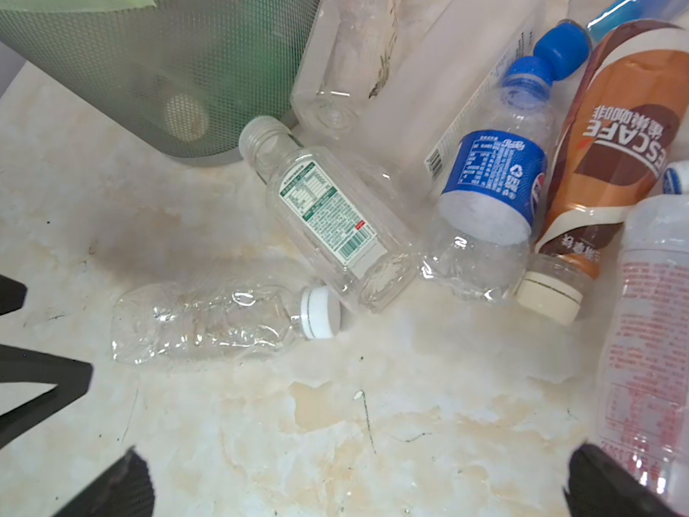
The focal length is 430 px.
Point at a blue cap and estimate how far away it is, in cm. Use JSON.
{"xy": [561, 47], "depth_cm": 28.0}
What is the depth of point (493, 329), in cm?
26.6
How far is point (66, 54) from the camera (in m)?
0.266
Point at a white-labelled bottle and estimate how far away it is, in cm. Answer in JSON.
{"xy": [343, 226], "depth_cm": 25.6}
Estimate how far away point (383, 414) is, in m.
0.268
